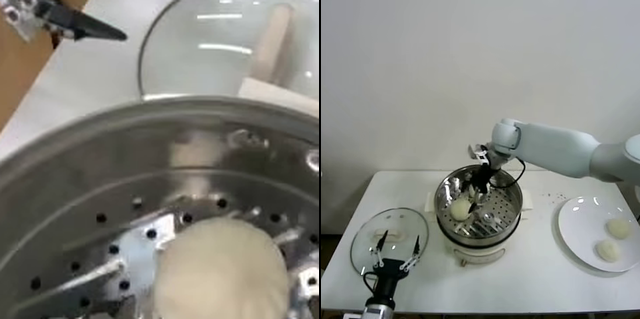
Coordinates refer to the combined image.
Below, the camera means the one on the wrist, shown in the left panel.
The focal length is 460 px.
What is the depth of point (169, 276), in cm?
24.5
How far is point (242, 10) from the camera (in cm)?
55.6
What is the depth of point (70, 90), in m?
0.503
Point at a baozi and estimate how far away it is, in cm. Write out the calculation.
Location: (220, 280)
Edges: (154, 282), (290, 282)
Size in pixels = 290 - 154 = 136 px
Actual size ≈ 7.4 cm
Distance from the camera = focal length * actual size / size in pixels = 460 * 7.4 / 136 = 25.0 cm
